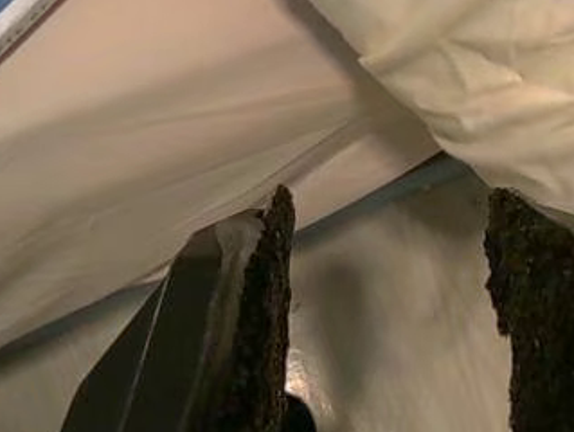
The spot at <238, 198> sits 348 millimeters from the camera.
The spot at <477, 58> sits 208 millimeters from the camera.
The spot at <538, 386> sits 90 millimeters from the camera.
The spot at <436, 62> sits 209 millimeters from the camera.
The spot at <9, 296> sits 348 millimeters from the camera.
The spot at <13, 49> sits 250 millimeters from the camera.
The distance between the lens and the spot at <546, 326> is 87 millimeters.
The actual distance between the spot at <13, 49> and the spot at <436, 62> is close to 143 millimeters.
